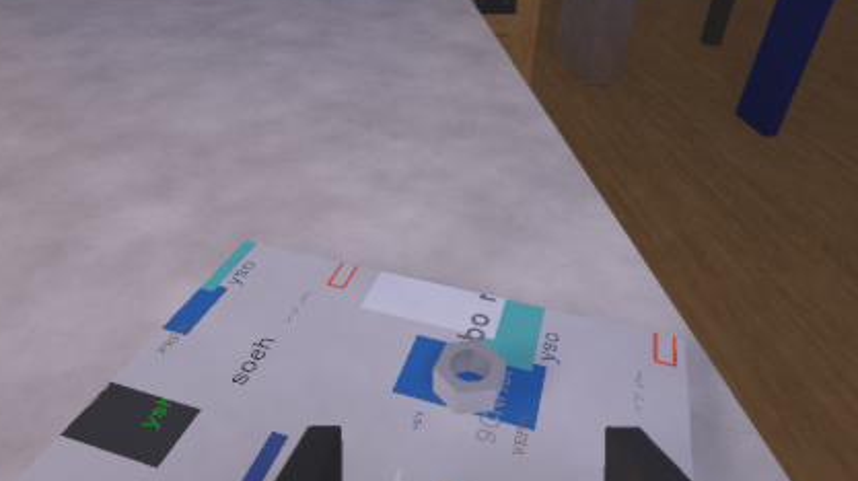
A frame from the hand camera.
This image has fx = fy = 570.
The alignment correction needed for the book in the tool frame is 2 centimetres to the left and 4 centimetres down.
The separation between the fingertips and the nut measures 10 centimetres.
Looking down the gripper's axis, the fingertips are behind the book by 7 centimetres.
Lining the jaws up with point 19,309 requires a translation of 21 centimetres to the left and 0 centimetres up.
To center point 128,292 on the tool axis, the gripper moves 16 centimetres to the left and 1 centimetre up.
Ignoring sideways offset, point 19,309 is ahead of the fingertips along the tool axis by 15 centimetres.
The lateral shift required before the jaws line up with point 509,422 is 2 centimetres to the right.
